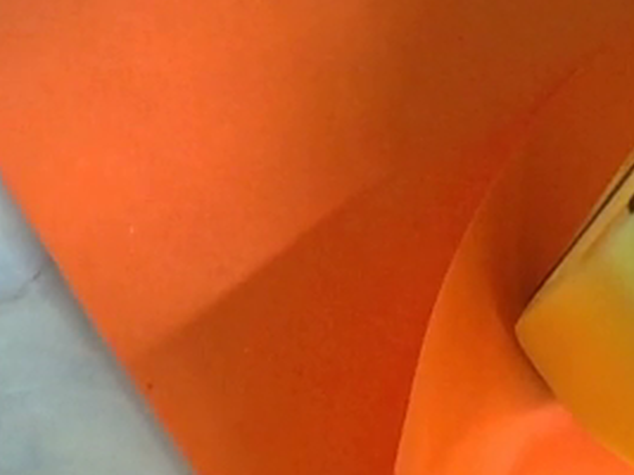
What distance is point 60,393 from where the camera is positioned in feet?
0.286

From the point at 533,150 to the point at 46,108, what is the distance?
0.048 m

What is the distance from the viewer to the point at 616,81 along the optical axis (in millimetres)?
100

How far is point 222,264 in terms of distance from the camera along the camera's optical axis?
3.55 inches

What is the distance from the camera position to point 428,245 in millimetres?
95

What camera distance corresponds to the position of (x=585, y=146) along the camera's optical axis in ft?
0.322

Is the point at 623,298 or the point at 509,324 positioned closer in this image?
the point at 623,298

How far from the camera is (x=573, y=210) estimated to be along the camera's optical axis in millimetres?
97

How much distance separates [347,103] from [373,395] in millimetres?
29

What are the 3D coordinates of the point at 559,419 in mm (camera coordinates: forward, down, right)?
(95, 19, 25)

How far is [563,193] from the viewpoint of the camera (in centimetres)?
9.7

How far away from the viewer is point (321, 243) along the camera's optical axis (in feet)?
0.303

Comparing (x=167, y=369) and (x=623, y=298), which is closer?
(x=623, y=298)

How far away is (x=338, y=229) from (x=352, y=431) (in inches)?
0.79

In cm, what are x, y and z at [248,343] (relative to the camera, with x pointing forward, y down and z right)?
(9.1, 1.0, -0.6)

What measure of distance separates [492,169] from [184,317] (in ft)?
0.115

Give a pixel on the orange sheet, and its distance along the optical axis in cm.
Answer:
(305, 22), 9.3 cm
